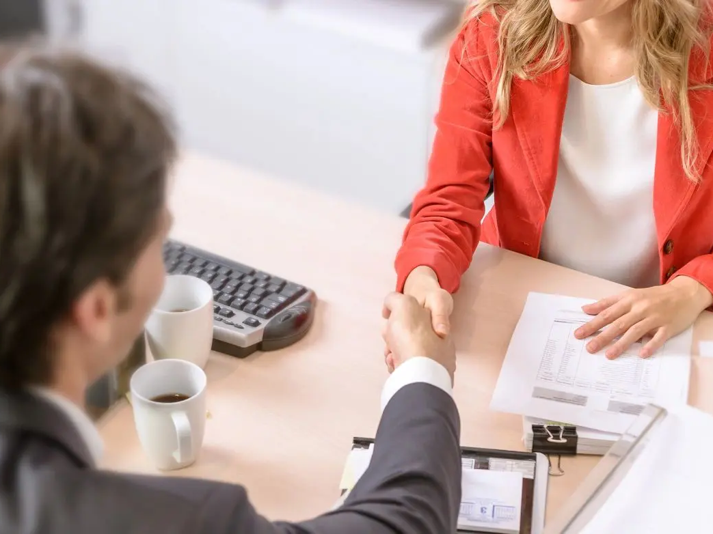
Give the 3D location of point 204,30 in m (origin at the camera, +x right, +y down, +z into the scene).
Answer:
(-0.43, -0.67, 2.61)

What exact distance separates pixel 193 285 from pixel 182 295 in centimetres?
2

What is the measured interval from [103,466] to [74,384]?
171 millimetres

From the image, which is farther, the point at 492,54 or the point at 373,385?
the point at 492,54

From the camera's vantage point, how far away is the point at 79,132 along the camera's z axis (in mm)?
557

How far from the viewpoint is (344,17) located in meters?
2.38

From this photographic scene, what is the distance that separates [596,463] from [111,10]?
2299 mm

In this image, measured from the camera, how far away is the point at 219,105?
2743 millimetres

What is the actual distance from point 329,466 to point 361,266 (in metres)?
0.37

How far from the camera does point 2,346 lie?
578 mm

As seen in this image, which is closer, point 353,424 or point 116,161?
point 116,161

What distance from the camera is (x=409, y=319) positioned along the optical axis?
1008mm

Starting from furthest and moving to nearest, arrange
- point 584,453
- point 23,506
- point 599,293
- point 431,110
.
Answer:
point 431,110
point 599,293
point 584,453
point 23,506

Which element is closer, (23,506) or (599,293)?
(23,506)

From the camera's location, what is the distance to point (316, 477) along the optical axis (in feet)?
2.95

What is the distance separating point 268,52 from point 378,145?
398 millimetres

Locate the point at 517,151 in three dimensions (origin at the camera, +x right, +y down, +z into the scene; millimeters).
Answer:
(228, -164, 1309)

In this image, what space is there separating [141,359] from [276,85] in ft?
5.52

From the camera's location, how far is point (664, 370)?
1.03 meters

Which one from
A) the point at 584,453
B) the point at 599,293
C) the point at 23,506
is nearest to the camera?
the point at 23,506

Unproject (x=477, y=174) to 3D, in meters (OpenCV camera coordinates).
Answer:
(0.17, -0.13, 1.31)

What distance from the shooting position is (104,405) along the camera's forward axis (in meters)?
0.97

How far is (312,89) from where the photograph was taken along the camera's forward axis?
2517 mm
